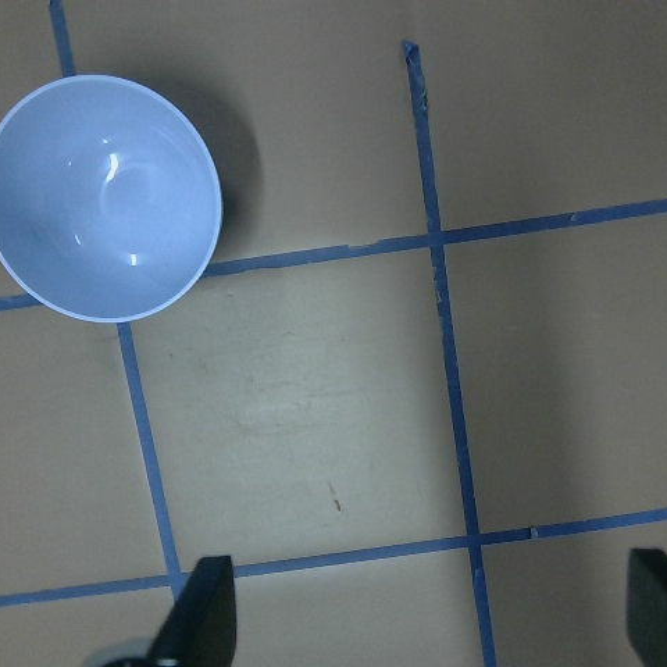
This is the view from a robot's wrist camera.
Along the tool axis, the blue bowl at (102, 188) sits beyond the tool tip by 12 in.
For a straight-on approach to the blue bowl, shift the end effector 8 in to the left and 5 in up.
